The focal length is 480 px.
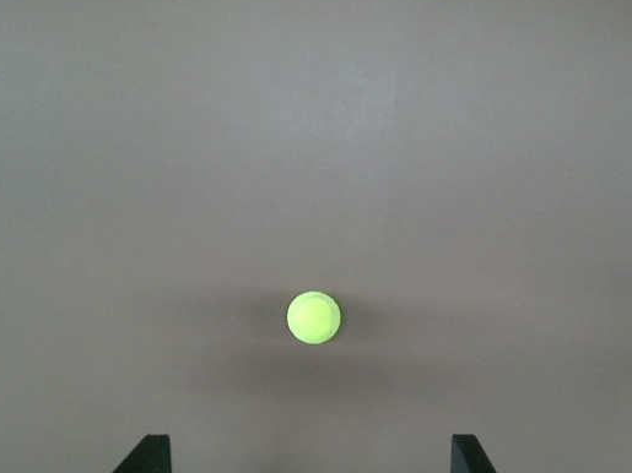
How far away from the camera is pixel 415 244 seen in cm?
60.2

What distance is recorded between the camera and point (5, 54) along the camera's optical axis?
0.61 meters

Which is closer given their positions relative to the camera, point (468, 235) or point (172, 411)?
point (468, 235)

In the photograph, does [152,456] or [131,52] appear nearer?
[152,456]

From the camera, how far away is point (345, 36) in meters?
0.58

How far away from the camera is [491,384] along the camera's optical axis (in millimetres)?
618

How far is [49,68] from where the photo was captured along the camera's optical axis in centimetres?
60.4

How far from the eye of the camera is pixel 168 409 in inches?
25.70

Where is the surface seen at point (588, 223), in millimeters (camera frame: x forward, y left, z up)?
(584, -346, 17)

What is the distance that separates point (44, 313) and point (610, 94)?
77.3 centimetres

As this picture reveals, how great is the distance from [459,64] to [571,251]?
274 mm

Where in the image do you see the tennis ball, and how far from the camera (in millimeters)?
(312, 316), 567 millimeters

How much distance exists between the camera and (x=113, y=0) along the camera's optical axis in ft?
1.93

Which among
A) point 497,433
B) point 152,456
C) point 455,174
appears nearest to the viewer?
point 152,456

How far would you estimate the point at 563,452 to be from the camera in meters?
0.62

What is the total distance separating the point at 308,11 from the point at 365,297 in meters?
0.35

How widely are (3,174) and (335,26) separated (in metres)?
0.46

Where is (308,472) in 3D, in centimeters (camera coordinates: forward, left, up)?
(65.2, 1.0, -33.3)
